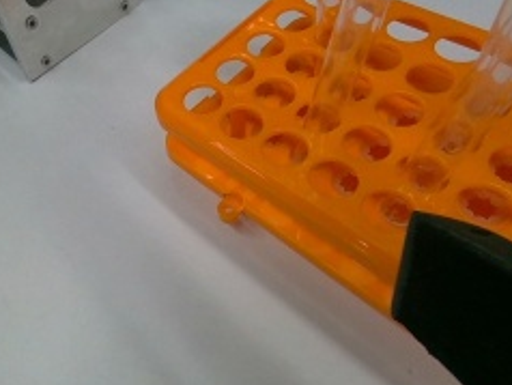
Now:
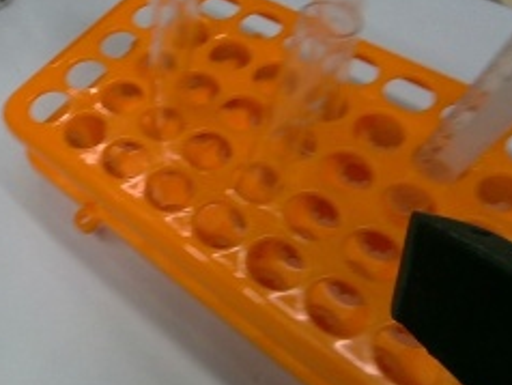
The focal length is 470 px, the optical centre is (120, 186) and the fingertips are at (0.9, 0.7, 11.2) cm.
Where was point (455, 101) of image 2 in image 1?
out of view
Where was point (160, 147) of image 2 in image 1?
[318, 139]
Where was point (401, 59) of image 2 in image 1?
out of view
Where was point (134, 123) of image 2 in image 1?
[288, 117]
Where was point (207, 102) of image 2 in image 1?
[364, 99]
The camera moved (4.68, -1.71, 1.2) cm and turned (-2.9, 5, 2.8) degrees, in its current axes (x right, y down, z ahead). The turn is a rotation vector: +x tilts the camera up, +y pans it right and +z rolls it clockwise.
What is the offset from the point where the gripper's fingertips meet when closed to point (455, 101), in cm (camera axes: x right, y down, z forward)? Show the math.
In image 1: out of view, so can't triangulate
Depth by eye ≈ 17.4 cm
Right of the camera ≈ 12.6 cm
Down from the camera ≈ -3.2 cm
Offset = (right, down, depth) − fingertips = (12.6, -3.2, 17.4) − (0.9, 0.7, 11.2) = (11.7, -3.9, 6.2) cm
Between the fingers? no
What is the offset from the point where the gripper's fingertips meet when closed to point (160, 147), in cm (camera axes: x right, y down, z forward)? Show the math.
In image 1: (318, 139)
Lens distortion: small
With the camera's turn undone = (318, 139) rotated by (2.9, -5, -2.8) degrees = (269, 108)
Parallax in x = 269 − 160 = 109 px
Pixels from centre = 269 − 120 = 149 px
Depth = (focal length × move right − pixels from centre × move ahead) ÷ parallax = (470 × 4.68 − 149 × 1.2) ÷ 109 = (2199.6 − 178.8) ÷ 109 = 2020.8 ÷ 109 = 18.5 cm
Right of the camera = (x − centre x) × depth ÷ focal length = (160 − 120) × 18.5 ÷ 470 = 1.6 cm
Down from the camera = (y − centre y) × depth ÷ focal length = (147 − 186) × 18.5 ÷ 470 = -1.5 cm
Offset = (right, down, depth) − fingertips = (1.6, -1.5, 18.5) − (0.9, 0.7, 11.2) = (0.7, -2.2, 7.3) cm
Between the fingers? no
